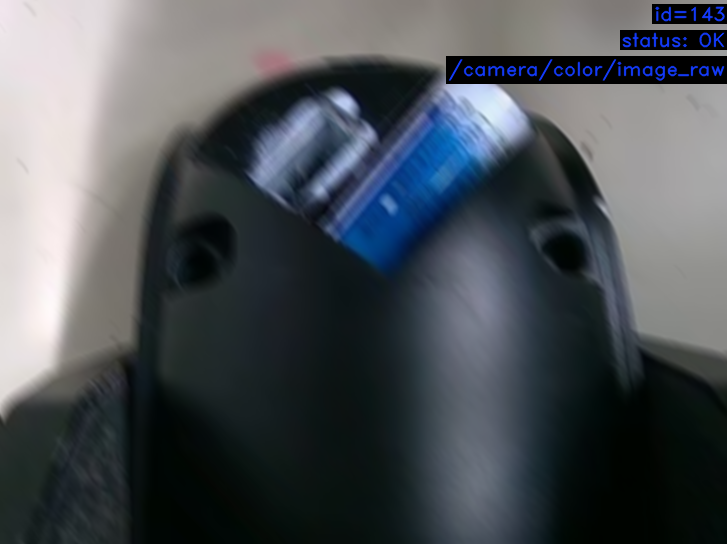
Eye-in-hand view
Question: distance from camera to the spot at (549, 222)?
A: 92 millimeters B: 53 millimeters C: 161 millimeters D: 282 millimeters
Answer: A

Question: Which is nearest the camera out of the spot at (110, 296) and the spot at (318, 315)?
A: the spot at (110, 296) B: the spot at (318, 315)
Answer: B

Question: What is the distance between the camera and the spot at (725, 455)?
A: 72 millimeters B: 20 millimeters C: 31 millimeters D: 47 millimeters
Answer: A

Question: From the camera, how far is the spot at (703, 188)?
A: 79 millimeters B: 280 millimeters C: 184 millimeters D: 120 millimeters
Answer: D

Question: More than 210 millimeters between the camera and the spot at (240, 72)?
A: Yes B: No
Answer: B

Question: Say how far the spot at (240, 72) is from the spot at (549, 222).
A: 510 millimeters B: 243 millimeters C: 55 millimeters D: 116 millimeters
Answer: C

